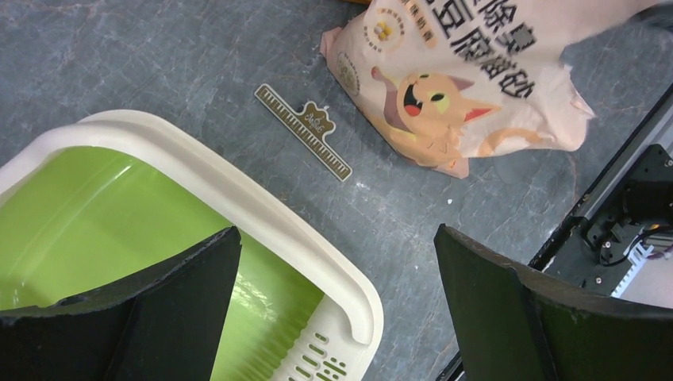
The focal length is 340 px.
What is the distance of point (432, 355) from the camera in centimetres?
45.0

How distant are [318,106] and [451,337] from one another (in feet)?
1.148

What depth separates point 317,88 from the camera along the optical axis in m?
0.424

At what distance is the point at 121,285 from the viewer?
3.34 inches

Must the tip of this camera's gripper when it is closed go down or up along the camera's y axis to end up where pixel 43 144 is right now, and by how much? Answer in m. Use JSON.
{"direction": "up", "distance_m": 0.050}

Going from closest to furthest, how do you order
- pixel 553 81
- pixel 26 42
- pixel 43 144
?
pixel 43 144 < pixel 553 81 < pixel 26 42

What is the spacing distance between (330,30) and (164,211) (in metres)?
0.294

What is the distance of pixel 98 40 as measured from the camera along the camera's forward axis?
0.373 m

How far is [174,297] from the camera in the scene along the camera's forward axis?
0.089 metres

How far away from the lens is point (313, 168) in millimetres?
421

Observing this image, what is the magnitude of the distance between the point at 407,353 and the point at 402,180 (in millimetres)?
225

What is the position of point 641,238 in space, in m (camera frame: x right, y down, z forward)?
(0.460, 0.073, 0.521)

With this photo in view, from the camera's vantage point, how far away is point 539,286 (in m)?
0.082

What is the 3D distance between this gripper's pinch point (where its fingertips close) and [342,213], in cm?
27.9

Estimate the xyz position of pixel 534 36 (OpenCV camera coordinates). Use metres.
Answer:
(0.149, -0.120, 0.263)

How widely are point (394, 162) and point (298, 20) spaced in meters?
0.213

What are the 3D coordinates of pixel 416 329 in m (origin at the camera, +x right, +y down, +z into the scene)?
(0.097, 0.181, 0.445)

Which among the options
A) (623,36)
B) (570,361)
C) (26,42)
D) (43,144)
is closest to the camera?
(570,361)

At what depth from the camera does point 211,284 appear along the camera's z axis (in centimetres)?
11.4

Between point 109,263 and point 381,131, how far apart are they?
33.1cm

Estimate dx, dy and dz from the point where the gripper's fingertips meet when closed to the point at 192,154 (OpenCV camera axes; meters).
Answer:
(-0.132, -0.052, 0.155)

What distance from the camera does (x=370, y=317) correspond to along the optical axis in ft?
1.094

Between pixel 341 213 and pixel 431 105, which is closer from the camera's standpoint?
pixel 431 105

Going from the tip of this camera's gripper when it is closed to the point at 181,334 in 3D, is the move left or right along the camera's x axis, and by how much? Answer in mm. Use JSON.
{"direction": "left", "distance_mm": 42}

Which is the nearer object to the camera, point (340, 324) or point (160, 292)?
point (160, 292)

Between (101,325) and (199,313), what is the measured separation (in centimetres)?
4.4

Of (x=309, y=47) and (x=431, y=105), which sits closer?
(x=431, y=105)
